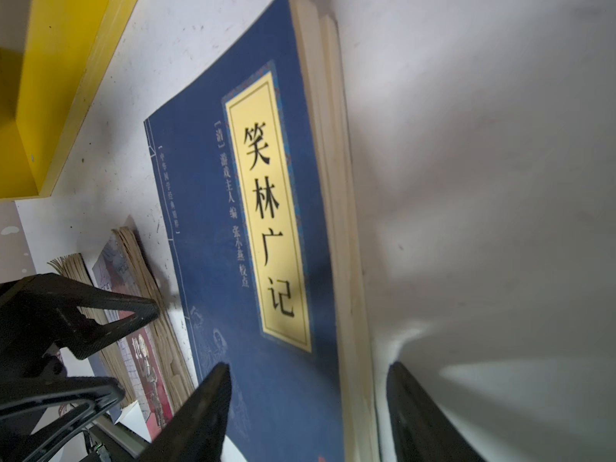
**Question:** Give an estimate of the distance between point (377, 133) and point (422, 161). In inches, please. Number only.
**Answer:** 0.7

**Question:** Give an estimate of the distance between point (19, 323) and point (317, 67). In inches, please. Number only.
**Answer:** 9.1

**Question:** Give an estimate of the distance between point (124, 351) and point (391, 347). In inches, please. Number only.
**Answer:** 11.6

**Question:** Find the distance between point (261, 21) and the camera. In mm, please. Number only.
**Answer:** 83

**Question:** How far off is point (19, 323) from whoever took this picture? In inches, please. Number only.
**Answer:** 6.6

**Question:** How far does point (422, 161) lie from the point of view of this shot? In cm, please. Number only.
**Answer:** 7.8

